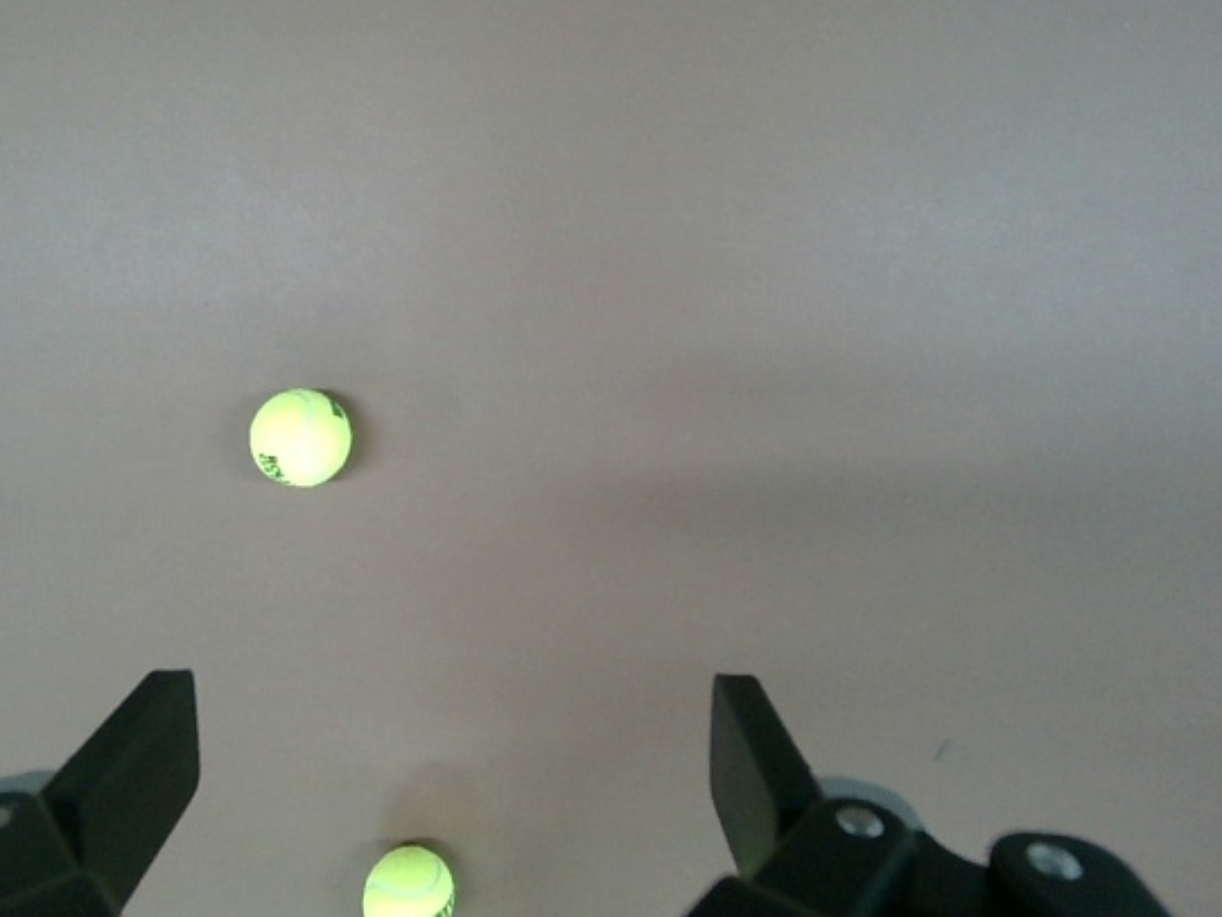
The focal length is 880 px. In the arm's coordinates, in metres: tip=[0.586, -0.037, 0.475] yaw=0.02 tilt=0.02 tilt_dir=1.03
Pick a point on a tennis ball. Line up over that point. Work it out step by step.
Tennis ball: pixel (303, 428)
Spot straight below the gripper: (489, 430)
Error right in the image: about -0.125 m
Error up in the image: about 0.011 m
Image right, in the arm's axes = (cos(yaw), sin(yaw)) = (cos(0.02), sin(0.02)) = (1.000, 0.020)
Image up, in the arm's axes = (-sin(yaw), cos(yaw)) = (-0.020, 1.000)
Move = error right * image right + error up * image up = -0.125 * (1.000, 0.020) + 0.011 * (-0.020, 1.000) = (-0.125, 0.008) m
New position = tip + move = (0.586, -0.037) + (-0.125, 0.008) = (0.461, -0.029) m
Length of the move = sqrt((-0.125)^2 + 0.008^2) = 0.125 m
Lined up before the move (within 0.02 m)? 0.125 >= 0.02, so no
